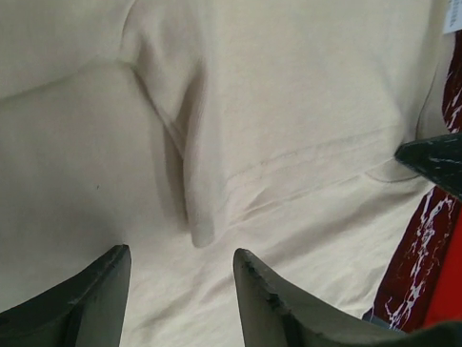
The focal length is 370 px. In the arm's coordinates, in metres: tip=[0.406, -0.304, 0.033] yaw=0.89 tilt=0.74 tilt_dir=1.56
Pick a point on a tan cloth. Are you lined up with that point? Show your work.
Tan cloth: at (67, 118)
Where the gripper would land if lowered straight down: (156, 238)
Error right in the picture ≈ -0.033 m
Error up in the picture ≈ 0.055 m
Picture right, in the arm's axes = (cos(yaw), sin(yaw)) = (cos(0.89), sin(0.89)) = (0.629, 0.777)
Picture up, in the arm's axes = (-sin(yaw), cos(yaw)) = (-0.777, 0.629)
Move = error right × picture right + error up × picture up = -0.033 × (0.629, 0.777) + 0.055 × (-0.777, 0.629) = (-0.063, 0.009) m
Goal = tip + move = (0.406, -0.304) + (-0.063, 0.009) = (0.343, -0.295) m
Length of the move = √((-0.063)² + 0.009²) = 0.064 m
Lined up (within 0.02 m)? 0.064 ≥ 0.02, so no
